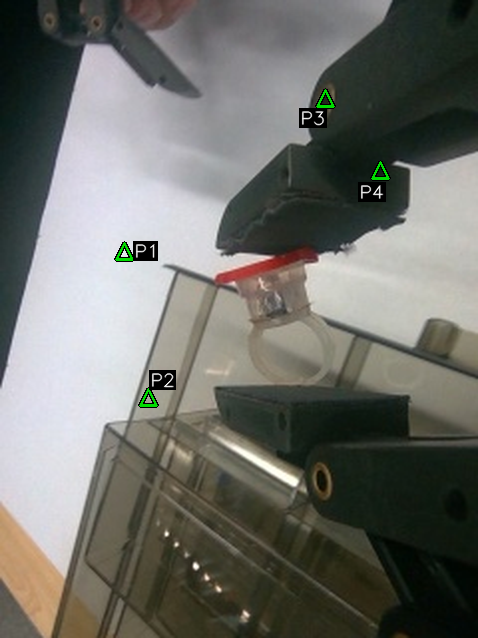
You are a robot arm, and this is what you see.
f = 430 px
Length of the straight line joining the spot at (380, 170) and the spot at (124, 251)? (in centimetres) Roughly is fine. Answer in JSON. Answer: {"result_cm": 28}
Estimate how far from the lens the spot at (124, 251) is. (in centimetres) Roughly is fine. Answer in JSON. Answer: {"result_cm": 33}
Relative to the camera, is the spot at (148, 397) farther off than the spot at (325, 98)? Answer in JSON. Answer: {"result": true}
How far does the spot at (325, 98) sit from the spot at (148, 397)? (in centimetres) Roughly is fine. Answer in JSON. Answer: {"result_cm": 14}
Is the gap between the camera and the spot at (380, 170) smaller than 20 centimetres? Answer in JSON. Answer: {"result": true}
